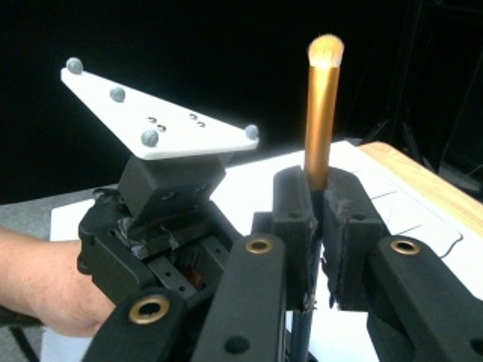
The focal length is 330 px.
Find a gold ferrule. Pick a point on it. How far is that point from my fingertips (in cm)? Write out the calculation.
Where the fingertips would meet: at (306, 199), depth ≈ 11.2 cm
Gold ferrule: at (323, 76), depth ≈ 8.0 cm
Forward = object depth - fingertip depth = 8.0 - 11.2 = -3.2 cm
Right of the fingertips ≈ 0.2 cm
Down from the fingertips ≈ -3.2 cm
Straight-line distance = √(forward² + right² + down²) = √((-3.2)² + 0.2² + (-3.2)²) = 4.5 cm
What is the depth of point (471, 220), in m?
0.49
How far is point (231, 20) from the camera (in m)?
1.15
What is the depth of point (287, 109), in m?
1.40
